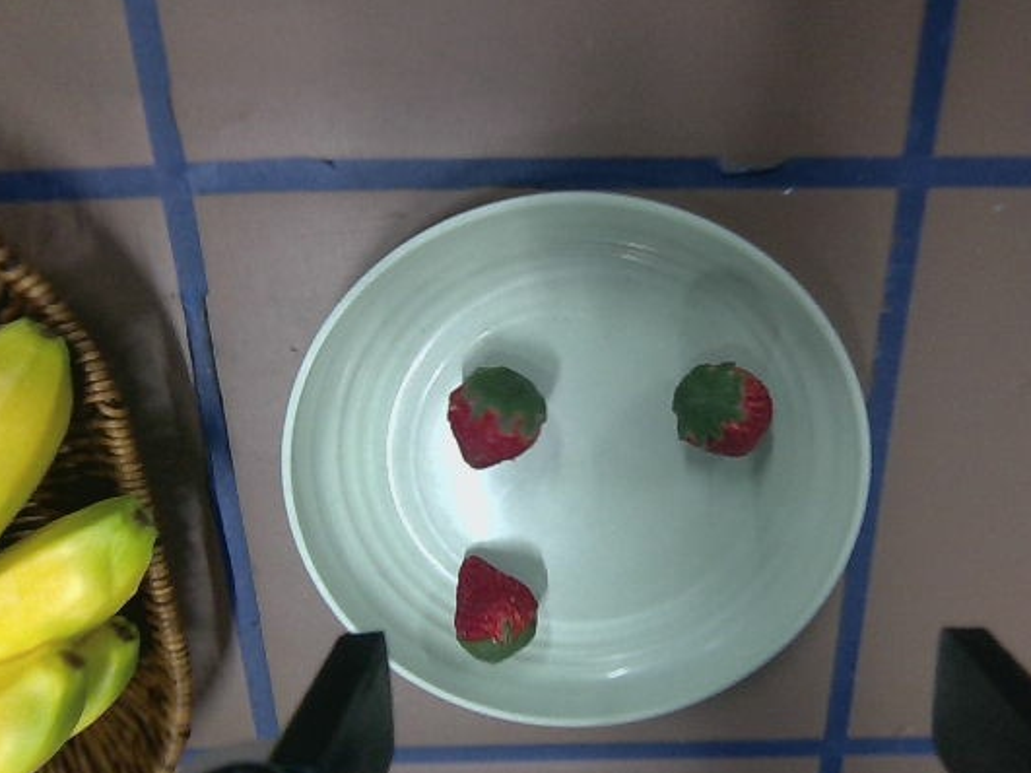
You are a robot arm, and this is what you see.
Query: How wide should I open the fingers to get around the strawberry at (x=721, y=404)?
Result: 0.032 m
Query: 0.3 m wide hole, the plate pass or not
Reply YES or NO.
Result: YES
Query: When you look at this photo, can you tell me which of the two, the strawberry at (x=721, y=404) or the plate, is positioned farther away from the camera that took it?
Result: The plate
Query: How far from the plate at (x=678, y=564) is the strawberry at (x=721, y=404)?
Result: 0.078 m
